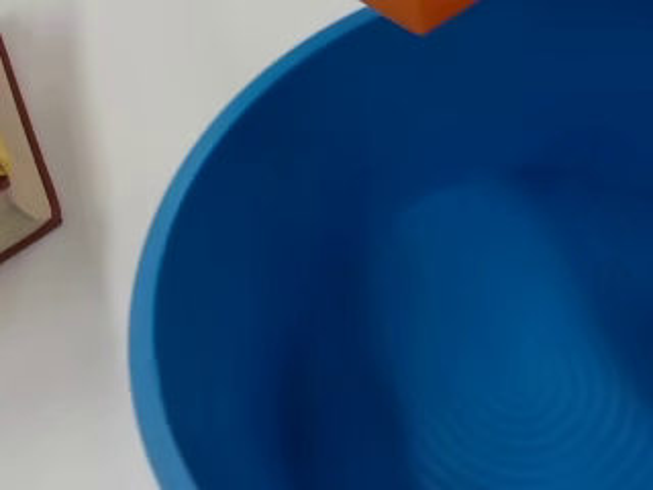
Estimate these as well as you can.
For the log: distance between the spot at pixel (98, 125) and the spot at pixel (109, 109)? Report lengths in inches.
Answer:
They're about 0.5 in apart.
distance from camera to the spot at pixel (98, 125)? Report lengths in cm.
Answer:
Depth: 36.9 cm.
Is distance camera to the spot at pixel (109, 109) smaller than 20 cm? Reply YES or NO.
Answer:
NO
